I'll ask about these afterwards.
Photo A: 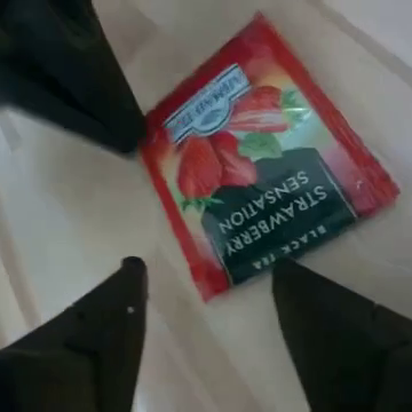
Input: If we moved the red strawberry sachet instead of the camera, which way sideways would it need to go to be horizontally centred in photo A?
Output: left
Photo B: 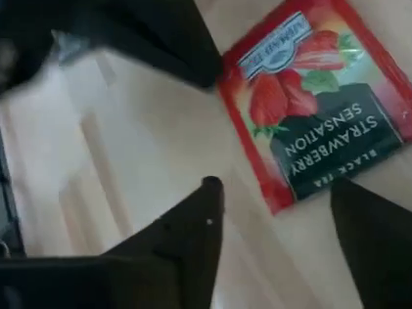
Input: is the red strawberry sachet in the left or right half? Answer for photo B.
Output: right
